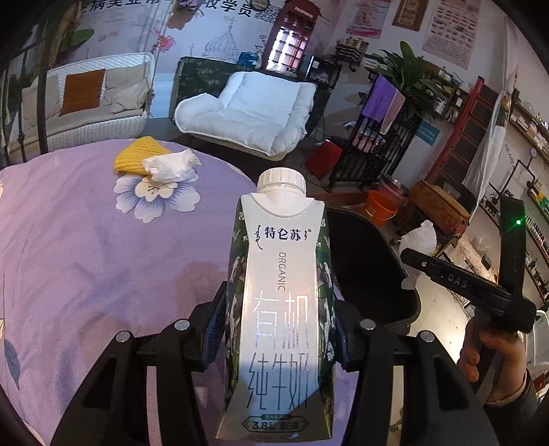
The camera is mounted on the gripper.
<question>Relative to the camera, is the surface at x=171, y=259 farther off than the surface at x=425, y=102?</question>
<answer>no</answer>
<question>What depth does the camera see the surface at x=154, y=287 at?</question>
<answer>Maybe 0.180 meters.</answer>
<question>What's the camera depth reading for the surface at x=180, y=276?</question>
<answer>It's roughly 0.198 meters from the lens.</answer>
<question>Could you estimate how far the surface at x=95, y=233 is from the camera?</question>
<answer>It's roughly 0.189 meters from the lens.</answer>
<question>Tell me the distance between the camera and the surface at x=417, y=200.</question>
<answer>1.327 meters or so.</answer>
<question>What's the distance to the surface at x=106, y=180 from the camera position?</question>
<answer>It's roughly 0.240 meters from the lens.</answer>
